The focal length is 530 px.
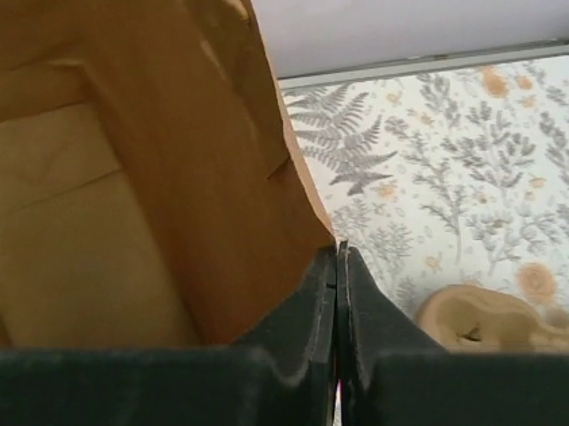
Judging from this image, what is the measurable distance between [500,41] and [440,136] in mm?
197

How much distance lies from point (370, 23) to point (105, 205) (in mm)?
332

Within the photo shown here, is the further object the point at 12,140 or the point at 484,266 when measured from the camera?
the point at 484,266

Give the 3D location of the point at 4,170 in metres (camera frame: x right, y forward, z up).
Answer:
(-0.169, 0.339, 0.026)

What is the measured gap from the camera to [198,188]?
249mm

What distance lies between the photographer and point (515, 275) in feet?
1.553

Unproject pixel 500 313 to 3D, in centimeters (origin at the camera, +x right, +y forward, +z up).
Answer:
(16.7, 39.6, -7.8)

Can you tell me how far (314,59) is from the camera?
0.564m

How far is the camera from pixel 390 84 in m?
0.544

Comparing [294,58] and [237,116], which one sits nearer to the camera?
[237,116]

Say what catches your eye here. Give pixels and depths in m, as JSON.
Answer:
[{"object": "paper bag", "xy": [73, 131], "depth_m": 0.350}]

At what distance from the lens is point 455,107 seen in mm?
541

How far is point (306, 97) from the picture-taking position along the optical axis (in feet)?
1.726

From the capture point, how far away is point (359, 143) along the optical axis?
512mm

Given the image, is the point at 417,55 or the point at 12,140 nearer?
the point at 12,140

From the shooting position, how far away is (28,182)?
13.44 inches

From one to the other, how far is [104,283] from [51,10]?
159 millimetres

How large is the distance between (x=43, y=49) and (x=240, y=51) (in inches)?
7.17
